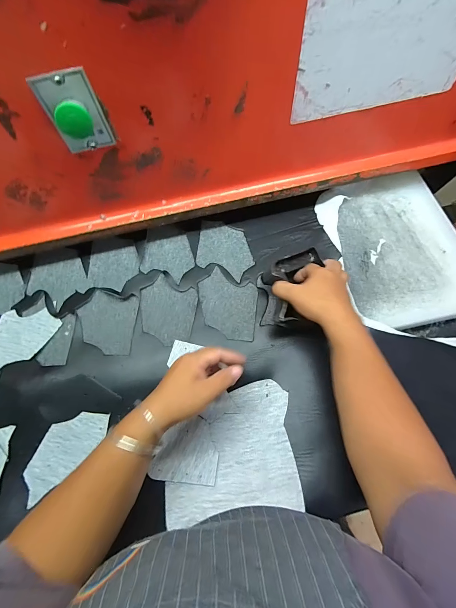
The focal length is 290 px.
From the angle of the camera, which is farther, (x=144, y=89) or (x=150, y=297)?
(x=150, y=297)

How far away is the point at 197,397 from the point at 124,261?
12.83 inches

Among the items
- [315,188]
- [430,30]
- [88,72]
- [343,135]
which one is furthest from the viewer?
[315,188]

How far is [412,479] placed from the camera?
295 mm

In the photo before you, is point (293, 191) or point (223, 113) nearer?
point (223, 113)

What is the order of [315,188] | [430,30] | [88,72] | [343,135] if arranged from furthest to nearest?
[315,188] → [343,135] → [430,30] → [88,72]

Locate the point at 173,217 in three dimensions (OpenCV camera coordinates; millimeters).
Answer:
(-96, -153, 508)

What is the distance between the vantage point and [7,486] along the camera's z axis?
40.5 cm

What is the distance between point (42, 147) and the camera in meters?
0.370

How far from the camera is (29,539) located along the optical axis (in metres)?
0.274

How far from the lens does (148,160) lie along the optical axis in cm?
42.3

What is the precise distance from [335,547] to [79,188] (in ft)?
1.726

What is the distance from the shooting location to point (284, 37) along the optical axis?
0.321 m

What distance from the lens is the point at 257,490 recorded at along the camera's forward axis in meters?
0.385

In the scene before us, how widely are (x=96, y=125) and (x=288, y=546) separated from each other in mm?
479

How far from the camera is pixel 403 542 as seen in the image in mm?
247

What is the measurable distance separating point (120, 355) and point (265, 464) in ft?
0.912

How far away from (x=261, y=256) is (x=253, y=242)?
0.036 metres

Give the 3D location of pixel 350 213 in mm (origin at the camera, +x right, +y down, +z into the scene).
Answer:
(240, -177, 563)

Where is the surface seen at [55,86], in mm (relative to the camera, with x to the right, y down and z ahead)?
(-186, -234, 310)

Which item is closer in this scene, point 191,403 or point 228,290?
point 191,403

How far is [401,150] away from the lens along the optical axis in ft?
1.650
